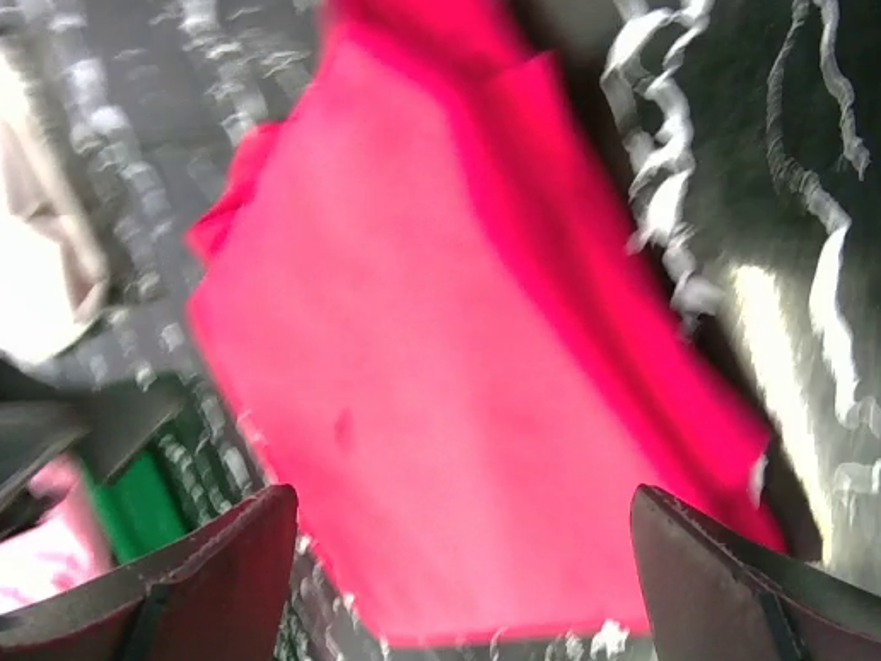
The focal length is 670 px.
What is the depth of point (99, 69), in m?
0.38
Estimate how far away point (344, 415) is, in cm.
29.6
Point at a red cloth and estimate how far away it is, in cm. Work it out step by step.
Pixel: (441, 347)
Edges: (308, 92), (617, 621)
Apparent size = sqrt((617 - 308)^2 + (621 - 92)^2) = 613 px
Actual size: about 20.7 cm
Distance = focal length * actual size / apparent size = 670 * 20.7 / 613 = 22.6 cm
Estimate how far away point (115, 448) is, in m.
0.37
